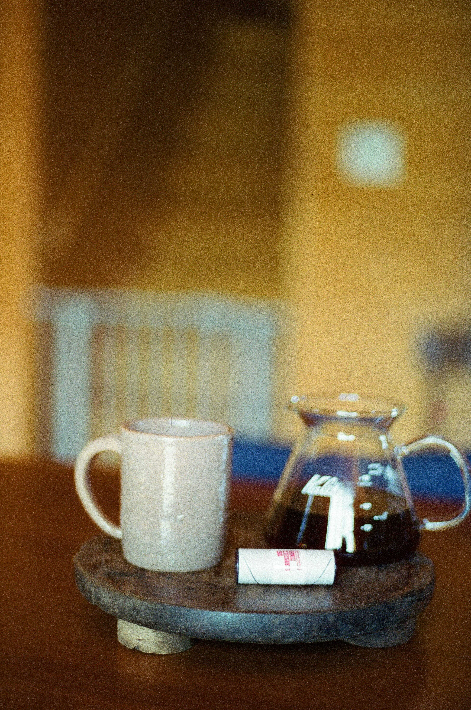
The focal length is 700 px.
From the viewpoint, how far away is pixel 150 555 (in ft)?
2.03

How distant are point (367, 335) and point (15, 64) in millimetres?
2243

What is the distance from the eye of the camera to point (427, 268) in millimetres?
3226

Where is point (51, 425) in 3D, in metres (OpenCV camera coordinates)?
(-0.89, 0.34, 3.35)

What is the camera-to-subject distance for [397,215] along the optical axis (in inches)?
127

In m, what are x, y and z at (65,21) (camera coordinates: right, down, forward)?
(-1.01, -1.98, 4.13)

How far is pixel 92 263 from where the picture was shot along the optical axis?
4.12 m

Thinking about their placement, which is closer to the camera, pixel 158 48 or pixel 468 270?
pixel 468 270

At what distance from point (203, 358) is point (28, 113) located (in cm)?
155

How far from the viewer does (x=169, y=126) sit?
13.6ft

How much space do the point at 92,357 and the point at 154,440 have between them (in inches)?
119

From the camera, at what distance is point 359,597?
1.90 ft

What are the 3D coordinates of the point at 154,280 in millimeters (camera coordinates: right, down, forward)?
(-471, -436, 4048)

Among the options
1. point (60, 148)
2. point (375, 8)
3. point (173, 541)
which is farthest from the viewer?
point (60, 148)

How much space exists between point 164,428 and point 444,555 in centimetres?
40

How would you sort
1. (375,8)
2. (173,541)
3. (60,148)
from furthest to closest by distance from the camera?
(60,148) > (375,8) > (173,541)

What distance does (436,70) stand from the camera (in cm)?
315

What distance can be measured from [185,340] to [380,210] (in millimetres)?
1266

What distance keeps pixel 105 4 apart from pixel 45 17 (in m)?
0.56

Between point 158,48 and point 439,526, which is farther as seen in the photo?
point 158,48

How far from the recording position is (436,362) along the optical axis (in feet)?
10.7

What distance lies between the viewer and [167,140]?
13.6 feet

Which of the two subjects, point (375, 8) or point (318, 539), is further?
point (375, 8)
